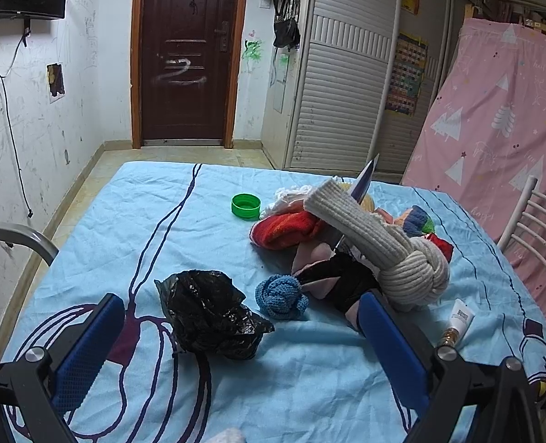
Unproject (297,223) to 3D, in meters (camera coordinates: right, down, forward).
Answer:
(0.020, 0.002, 0.229)

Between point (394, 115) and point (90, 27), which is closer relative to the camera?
point (90, 27)

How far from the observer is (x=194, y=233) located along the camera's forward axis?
0.890 ft

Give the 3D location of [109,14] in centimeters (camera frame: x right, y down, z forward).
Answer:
(-122.4, -164.8, 148.8)

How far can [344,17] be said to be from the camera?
1.504 metres

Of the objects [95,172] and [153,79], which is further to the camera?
[153,79]

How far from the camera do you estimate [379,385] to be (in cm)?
16.4

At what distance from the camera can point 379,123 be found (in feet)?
6.748

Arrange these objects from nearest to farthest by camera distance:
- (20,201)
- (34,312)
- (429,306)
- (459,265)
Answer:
(34,312) < (429,306) < (459,265) < (20,201)

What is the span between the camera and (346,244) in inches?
10.02

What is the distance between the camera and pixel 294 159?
6.792 ft

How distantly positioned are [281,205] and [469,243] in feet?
1.019

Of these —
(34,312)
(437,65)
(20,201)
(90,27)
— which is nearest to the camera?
(34,312)

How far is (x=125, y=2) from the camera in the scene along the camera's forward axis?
1.476 metres

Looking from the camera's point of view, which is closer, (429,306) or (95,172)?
(429,306)

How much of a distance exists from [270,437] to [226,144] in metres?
2.518

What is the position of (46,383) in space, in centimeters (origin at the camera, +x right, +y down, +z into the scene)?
(-5.9, 4.5, 4.7)

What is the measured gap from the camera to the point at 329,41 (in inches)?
62.60

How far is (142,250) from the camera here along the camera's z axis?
23.8 cm

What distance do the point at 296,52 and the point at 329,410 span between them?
76.18 inches

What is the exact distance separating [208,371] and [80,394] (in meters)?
0.110

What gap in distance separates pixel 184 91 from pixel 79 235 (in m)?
2.280

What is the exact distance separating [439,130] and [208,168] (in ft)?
5.291
